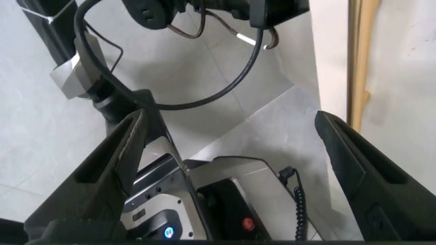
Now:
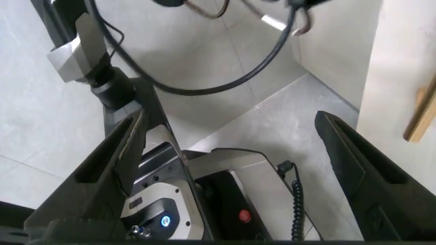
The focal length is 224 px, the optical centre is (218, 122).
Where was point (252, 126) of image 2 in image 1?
[254, 131]
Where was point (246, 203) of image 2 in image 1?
[249, 211]
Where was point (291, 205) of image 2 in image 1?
[294, 212]
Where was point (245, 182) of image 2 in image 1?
[247, 190]
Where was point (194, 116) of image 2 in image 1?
[196, 125]
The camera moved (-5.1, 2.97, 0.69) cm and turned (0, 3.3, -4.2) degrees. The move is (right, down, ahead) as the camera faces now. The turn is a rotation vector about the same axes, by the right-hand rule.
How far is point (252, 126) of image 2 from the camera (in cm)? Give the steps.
Match in image 1: (254, 131)
Lens distortion: small
With the camera's turn undone = (254, 131) rotated by (0, -3.3, 4.2) degrees = (240, 133)
Disparity in x = 240 − 252 = -12 px
Pixels from centre = 240 − 218 = 22 px
Depth = (focal length × move right − pixels from centre × move ahead) / disparity = (224 × (-5.1) − 22 × 0.69) / (-12) = (-1142.4 − 15.18) / (-12) = -1157.58 / (-12) = 96.5 cm
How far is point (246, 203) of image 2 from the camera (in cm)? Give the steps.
Match in image 1: (249, 211)
Lens distortion: small
With the camera's turn undone = (249, 211) rotated by (0, -3.3, 4.2) degrees = (229, 212)
Disparity in x = 229 − 246 = -17 px
Pixels from centre = 229 − 218 = 11 px
Depth = (focal length × move right − pixels from centre × move ahead) / disparity = (224 × (-5.1) − 11 × 0.69) / (-17) = (-1142.4 − 7.59) / (-17) = -1149.99 / (-17) = 67.6 cm
